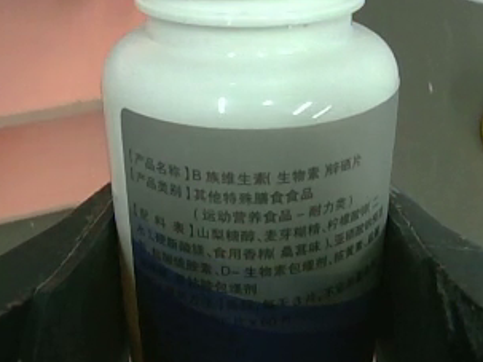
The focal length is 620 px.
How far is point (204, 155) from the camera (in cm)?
8.9
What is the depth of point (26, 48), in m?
0.324
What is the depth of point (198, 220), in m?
0.094
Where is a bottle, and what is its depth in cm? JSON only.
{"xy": [249, 99], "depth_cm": 8.8}
